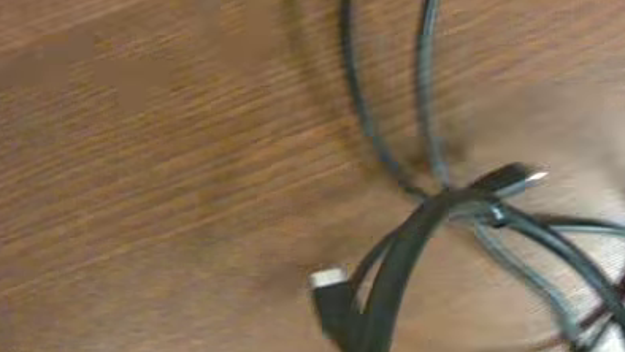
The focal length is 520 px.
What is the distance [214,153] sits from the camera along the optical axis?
25.0cm

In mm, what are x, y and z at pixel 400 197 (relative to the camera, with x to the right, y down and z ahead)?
(44, 11, 253)

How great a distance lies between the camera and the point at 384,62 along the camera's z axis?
0.25 meters

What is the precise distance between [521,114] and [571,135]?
0.097ft

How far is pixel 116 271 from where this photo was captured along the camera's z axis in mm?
256

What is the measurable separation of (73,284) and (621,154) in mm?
280

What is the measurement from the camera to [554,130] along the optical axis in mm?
250

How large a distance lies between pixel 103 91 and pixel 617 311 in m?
0.28

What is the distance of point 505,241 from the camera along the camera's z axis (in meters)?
0.26

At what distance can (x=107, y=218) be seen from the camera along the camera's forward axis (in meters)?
0.25

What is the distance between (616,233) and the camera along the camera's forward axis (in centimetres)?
25.4

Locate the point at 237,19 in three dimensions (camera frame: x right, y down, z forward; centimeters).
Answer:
(-3.3, -7.0, 24.4)

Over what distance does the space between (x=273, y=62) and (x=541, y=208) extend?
0.498 feet

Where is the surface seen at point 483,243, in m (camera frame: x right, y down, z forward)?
(0.088, 0.034, 0.256)

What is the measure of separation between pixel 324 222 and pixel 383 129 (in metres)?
0.05

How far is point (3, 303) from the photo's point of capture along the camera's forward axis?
0.26 m

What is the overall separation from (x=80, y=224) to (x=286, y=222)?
0.10m

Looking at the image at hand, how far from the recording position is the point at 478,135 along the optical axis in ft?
0.82
